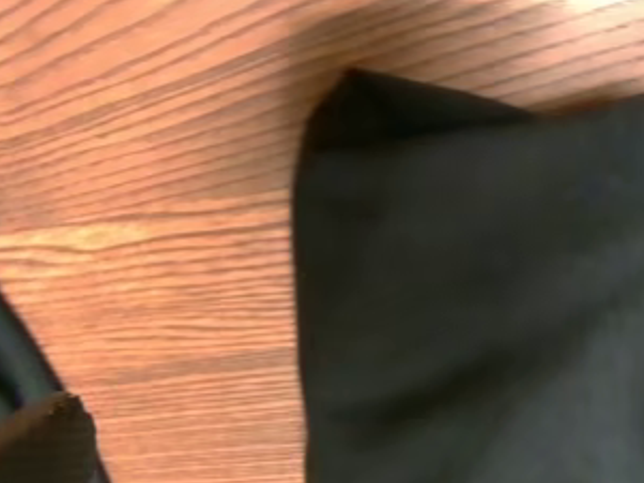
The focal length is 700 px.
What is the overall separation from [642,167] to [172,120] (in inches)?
7.11

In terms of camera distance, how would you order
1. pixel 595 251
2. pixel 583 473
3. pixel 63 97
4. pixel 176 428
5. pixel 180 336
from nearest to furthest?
pixel 595 251 → pixel 583 473 → pixel 63 97 → pixel 180 336 → pixel 176 428

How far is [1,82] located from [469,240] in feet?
0.646

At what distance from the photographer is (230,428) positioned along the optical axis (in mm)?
341

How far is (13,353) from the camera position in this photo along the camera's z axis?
34.1 centimetres

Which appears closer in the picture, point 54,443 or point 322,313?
point 54,443

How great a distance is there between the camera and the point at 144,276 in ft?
1.040

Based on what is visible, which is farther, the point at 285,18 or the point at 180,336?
the point at 180,336

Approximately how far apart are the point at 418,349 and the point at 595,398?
2.80 inches

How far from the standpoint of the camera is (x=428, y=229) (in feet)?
0.858

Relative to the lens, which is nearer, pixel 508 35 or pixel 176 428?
pixel 508 35

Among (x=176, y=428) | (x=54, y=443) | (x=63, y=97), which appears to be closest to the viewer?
(x=54, y=443)

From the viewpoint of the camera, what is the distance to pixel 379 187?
0.263 meters

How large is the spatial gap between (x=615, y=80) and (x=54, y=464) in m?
0.219

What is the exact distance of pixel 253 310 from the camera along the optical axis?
312mm

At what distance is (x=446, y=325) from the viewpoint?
0.272 m

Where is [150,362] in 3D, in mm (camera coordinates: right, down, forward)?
(-76, 54, 335)

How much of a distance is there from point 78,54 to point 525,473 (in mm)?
240

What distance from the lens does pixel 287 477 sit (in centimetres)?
34.6

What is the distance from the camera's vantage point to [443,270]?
10.45 inches

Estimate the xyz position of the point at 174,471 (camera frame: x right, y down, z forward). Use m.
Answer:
(-0.069, 0.110, 0.358)

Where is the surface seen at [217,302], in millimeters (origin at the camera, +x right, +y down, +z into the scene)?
(-44, 26, 315)
